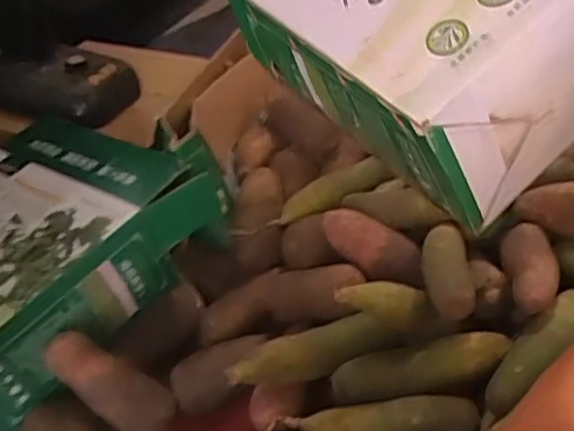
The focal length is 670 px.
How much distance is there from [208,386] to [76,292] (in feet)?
0.626

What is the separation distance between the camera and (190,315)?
90.2 cm

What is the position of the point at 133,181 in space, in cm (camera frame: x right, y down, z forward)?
(-19.7, -4.4, 87.8)

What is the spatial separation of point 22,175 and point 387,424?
1.967 feet

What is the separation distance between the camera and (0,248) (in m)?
0.837

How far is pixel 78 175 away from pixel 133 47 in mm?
482

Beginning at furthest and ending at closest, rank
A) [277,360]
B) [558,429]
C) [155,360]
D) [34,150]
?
[34,150] → [155,360] → [277,360] → [558,429]

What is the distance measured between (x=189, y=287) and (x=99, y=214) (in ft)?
0.492

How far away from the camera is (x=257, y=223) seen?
3.046 ft

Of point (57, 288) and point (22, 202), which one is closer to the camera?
point (57, 288)

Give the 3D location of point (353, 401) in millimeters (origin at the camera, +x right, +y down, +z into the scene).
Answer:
(77, 214, 772)

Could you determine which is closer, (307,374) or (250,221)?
(307,374)

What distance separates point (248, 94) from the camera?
3.563ft

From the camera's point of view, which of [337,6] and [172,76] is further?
[172,76]

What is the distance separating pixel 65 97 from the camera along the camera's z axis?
3.506 feet

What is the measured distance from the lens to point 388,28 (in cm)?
44.9

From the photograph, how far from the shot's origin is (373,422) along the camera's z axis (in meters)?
0.729

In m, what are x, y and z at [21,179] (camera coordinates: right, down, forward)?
(-0.367, -0.049, 0.952)

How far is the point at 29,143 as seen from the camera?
104.0 cm

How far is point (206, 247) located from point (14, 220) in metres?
0.246

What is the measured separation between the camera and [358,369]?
0.766 meters

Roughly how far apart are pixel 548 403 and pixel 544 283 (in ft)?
1.222

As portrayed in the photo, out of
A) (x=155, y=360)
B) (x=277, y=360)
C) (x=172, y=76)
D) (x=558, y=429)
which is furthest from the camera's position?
(x=172, y=76)
